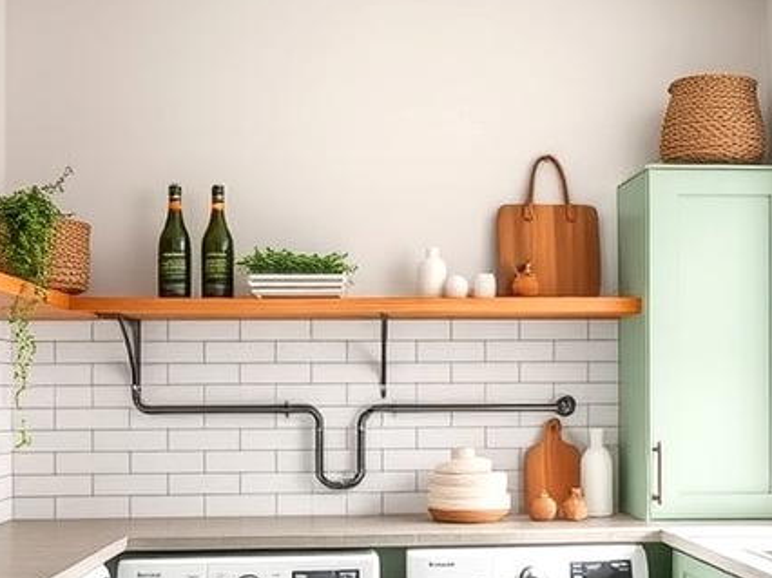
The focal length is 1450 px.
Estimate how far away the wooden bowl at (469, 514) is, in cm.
411.3
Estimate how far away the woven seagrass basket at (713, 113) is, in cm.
417.2
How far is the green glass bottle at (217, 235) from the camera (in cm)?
421.9
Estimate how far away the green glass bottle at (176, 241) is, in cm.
420.3
